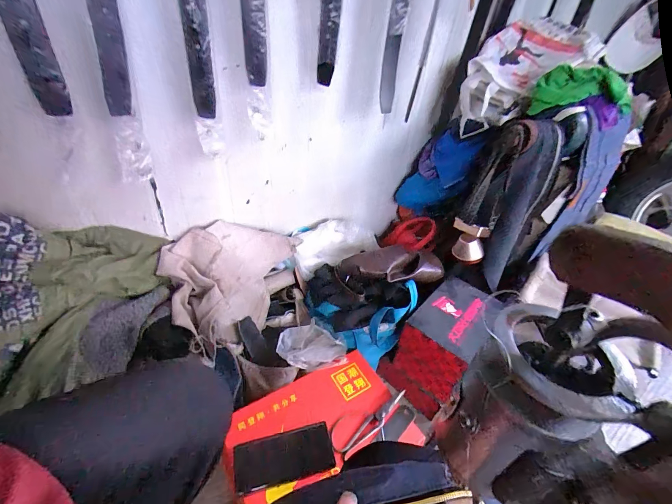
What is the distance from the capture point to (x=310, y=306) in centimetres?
67.6

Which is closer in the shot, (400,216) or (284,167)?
(284,167)

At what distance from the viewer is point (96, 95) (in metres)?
0.40

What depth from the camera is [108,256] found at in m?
0.49

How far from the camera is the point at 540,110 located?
64.3 centimetres

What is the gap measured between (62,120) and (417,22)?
0.56 metres

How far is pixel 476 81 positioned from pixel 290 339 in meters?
0.68

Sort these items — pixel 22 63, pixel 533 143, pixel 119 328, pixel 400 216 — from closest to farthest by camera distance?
pixel 22 63 < pixel 119 328 < pixel 533 143 < pixel 400 216

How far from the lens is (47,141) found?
1.324 feet

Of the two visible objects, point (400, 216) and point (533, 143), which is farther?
point (400, 216)

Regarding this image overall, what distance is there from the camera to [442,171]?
2.610 feet

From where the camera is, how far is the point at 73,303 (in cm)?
46.3

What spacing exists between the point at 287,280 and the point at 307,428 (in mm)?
318

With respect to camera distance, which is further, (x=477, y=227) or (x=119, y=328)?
(x=477, y=227)

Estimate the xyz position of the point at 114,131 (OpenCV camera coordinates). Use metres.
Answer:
(-0.296, -0.161, 0.416)

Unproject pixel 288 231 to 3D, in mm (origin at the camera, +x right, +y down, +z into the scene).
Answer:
(-120, -51, 775)

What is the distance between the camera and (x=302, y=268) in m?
0.72

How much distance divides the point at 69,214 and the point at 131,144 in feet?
0.57

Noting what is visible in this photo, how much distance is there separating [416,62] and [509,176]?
0.28 metres

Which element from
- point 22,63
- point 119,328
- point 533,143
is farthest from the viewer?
point 533,143

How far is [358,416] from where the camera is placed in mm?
564

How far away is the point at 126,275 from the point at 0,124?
23.9cm

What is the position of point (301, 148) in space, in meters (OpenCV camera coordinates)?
(-0.075, -0.223, 0.671)
